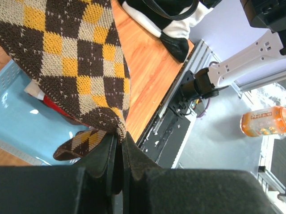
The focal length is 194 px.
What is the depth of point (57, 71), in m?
0.10
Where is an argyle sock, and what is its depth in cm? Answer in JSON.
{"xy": [73, 58], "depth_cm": 10.7}
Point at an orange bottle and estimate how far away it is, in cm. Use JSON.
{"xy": [268, 120], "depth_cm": 70.2}
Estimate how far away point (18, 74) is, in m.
0.41
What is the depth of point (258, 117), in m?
0.73
